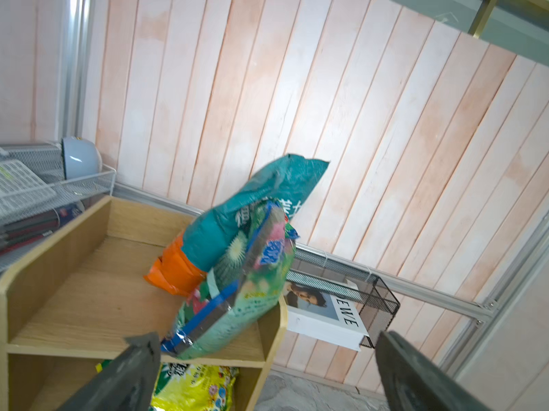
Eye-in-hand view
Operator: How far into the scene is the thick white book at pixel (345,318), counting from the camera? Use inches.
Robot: About 20.8 inches from the camera.
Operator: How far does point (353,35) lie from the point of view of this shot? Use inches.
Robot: Point (353,35) sits about 20.6 inches away.
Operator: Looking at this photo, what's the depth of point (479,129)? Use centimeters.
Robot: 57.5 centimeters or so.
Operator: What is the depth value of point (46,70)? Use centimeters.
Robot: About 46.5 centimeters from the camera.
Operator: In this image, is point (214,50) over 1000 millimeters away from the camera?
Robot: no
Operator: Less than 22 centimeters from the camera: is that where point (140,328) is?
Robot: no
